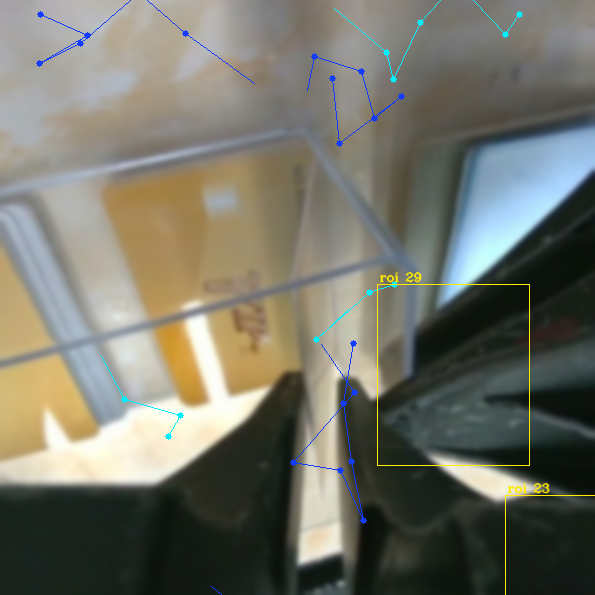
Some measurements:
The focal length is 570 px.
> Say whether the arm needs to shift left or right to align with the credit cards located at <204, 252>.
left
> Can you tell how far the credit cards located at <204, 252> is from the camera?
6in
